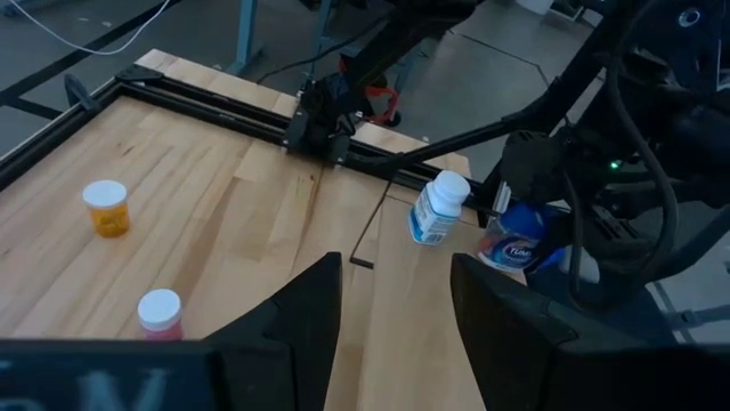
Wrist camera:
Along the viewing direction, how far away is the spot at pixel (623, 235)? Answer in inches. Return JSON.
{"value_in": 13.1}
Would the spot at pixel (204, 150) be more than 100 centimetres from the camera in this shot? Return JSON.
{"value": false}
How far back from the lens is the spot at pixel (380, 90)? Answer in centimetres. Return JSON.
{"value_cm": 229.0}
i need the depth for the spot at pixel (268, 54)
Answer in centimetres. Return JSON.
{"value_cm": 287.0}
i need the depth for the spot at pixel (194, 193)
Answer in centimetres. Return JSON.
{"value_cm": 58.1}
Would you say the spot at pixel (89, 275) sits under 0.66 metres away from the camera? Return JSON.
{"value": true}
